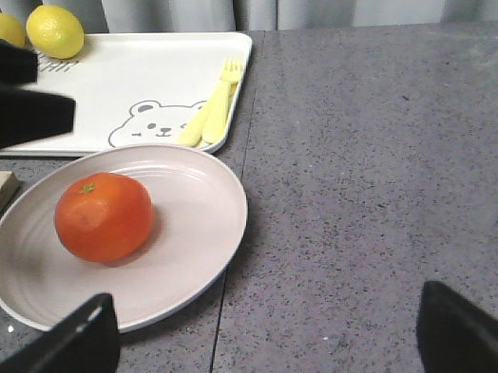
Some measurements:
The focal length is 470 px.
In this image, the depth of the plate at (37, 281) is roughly 37 cm.
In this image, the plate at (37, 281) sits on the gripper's left.
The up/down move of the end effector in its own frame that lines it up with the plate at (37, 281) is 12 cm down.
